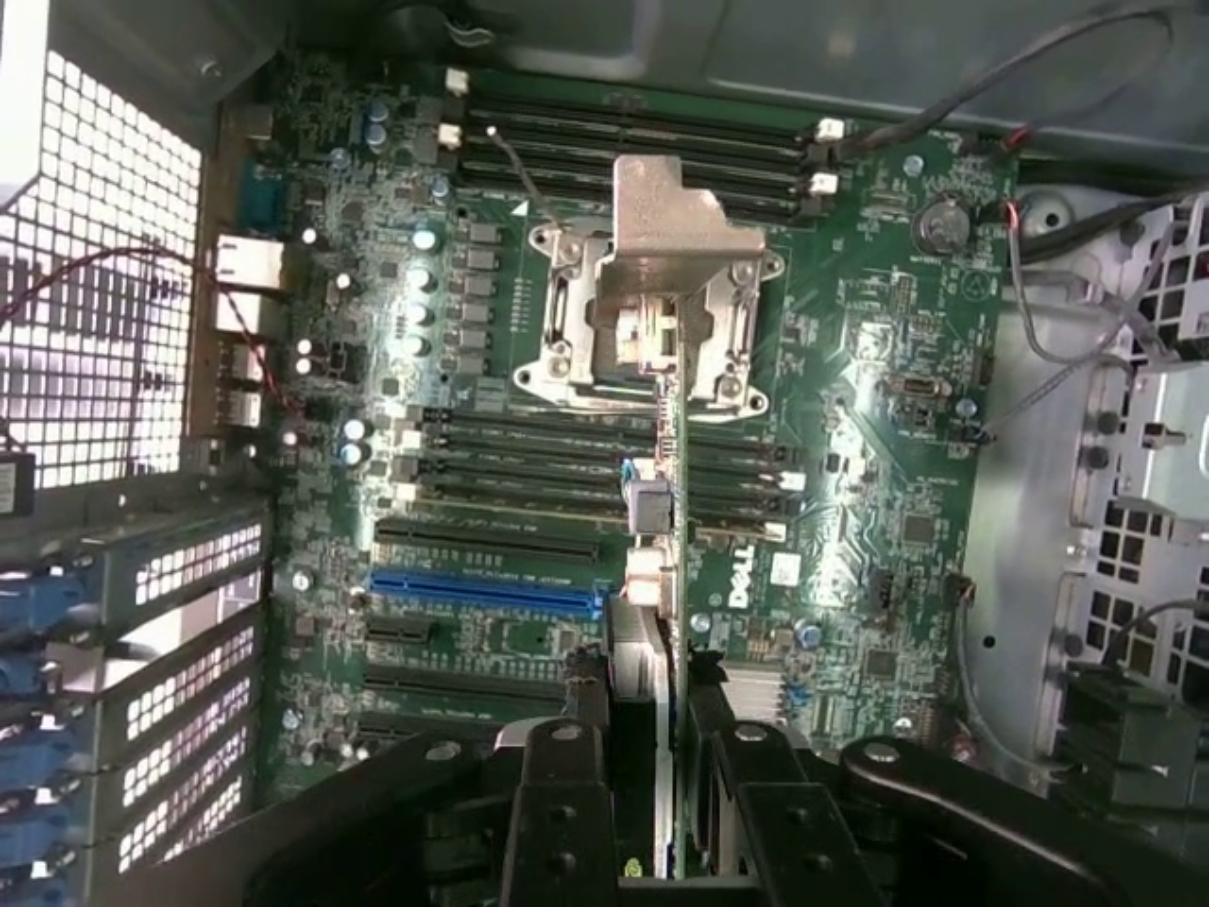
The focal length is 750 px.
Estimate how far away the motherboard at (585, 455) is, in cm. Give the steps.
Actual span: about 28.6 cm
Endpoints: (276, 426), (972, 493)
Span in pixels = sqrt((972 - 276)^2 + (493 - 426)^2) = 699 px
Distance from the camera = focal length * actual span / span in pixels = 750 * 28.6 / 699 = 30.7 cm
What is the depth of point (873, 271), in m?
0.30
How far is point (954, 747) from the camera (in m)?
0.31
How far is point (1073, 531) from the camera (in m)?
0.32
